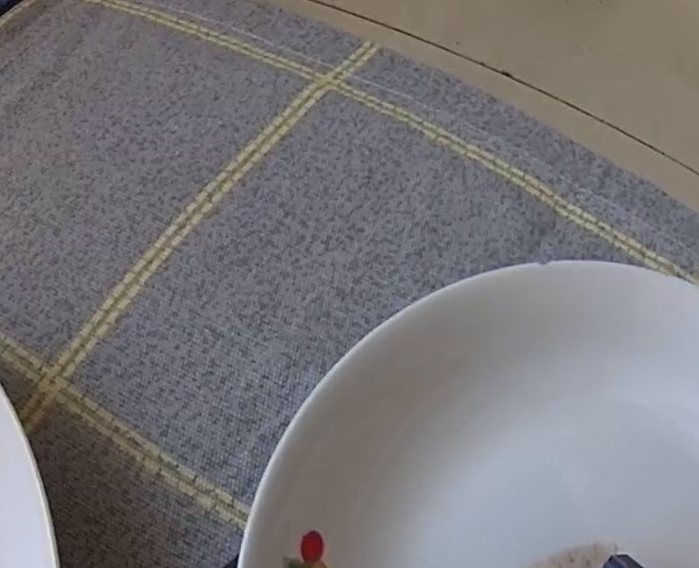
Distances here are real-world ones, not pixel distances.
The vector from the point at (291, 330) to the point at (276, 120) has a length of 0.087 metres.
The depth at the point at (563, 469) is 0.157 metres.
Along the depth axis, the point at (276, 120) lies beyond the point at (478, 286) by 0.084 metres.
Compared with the point at (590, 467), the point at (148, 45) is farther from the lens by 0.105 metres.
In this image, the depth of the point at (291, 330) is roughly 0.194 metres.
The picture puts the point at (108, 181) at a depth of 0.223 metres.
